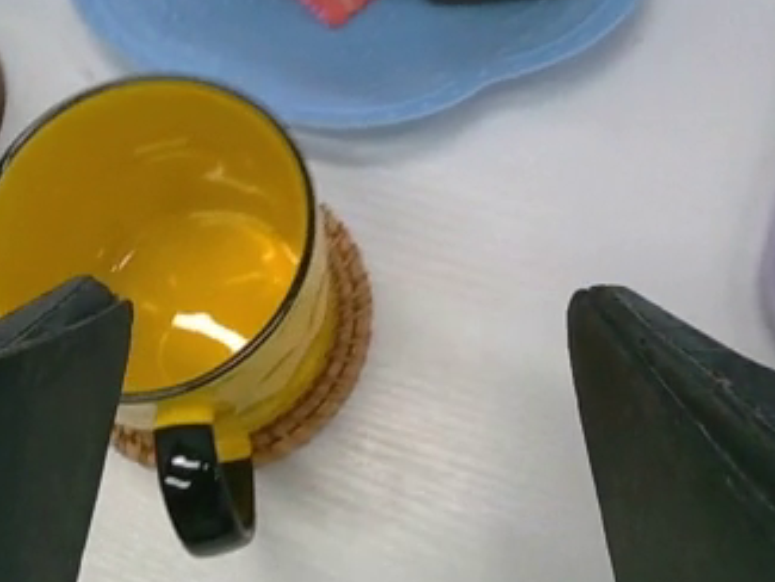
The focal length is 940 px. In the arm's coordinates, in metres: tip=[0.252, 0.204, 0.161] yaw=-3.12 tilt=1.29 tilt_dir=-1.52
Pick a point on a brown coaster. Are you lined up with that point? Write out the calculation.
Brown coaster: at (327, 397)
Where the gripper would land if lowered vertically: (388, 455)
Gap right in the image: about -0.019 m
Gap up in the image: about 0.017 m
Image right, in the arm's axes = (cos(yaw), sin(yaw)) = (cos(-3.12), sin(-3.12)) = (-1.000, -0.022)
Image up, in the arm's axes = (-sin(yaw), cos(yaw)) = (0.022, -1.000)
Move = gap right * image right + gap up * image up = -0.019 * (-1.000, -0.022) + 0.017 * (0.022, -1.000) = (0.019, -0.017) m
Target = tip + move = (0.252, 0.204) + (0.019, -0.017) = (0.271, 0.187) m
Length of the move = sqrt(0.019^2 + (-0.017)^2) = 0.025 m
Lined up (within 0.02 m)? 0.025 >= 0.02, so no
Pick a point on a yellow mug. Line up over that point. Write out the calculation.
Yellow mug: at (158, 184)
Where the gripper would land if lowered vertically: (388, 455)
Gap right in the image: about -0.070 m
Gap up in the image: about 0.077 m
Image right, in the arm's axes = (cos(yaw), sin(yaw)) = (cos(-3.12), sin(-3.12)) = (-1.000, -0.022)
Image up, in the arm's axes = (-sin(yaw), cos(yaw)) = (0.022, -1.000)
Move = gap right * image right + gap up * image up = -0.070 * (-1.000, -0.022) + 0.077 * (0.022, -1.000) = (0.072, -0.075) m
Target = tip + move = (0.252, 0.204) + (0.072, -0.075) = (0.324, 0.129) m
Length of the move = sqrt(0.072^2 + (-0.075)^2) = 0.104 m
Lined up to begin with (within 0.02 m)? 0.104 >= 0.02, so no
